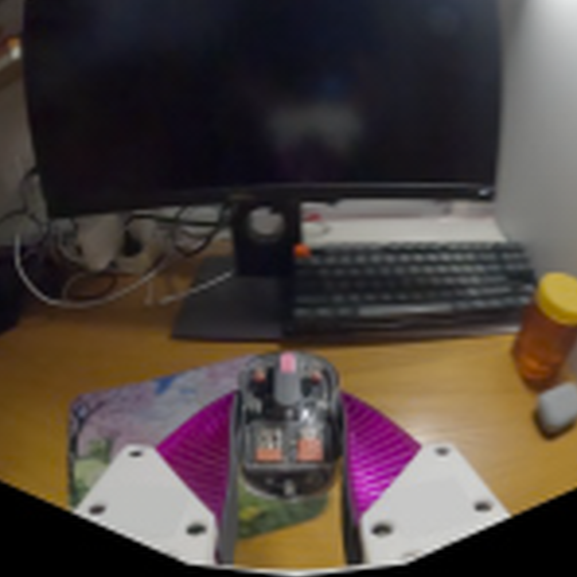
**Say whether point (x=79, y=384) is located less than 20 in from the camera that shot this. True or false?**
true

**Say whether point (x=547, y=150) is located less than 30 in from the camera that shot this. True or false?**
true

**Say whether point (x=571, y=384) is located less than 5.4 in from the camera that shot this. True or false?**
false

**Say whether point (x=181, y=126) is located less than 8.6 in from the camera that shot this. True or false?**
false

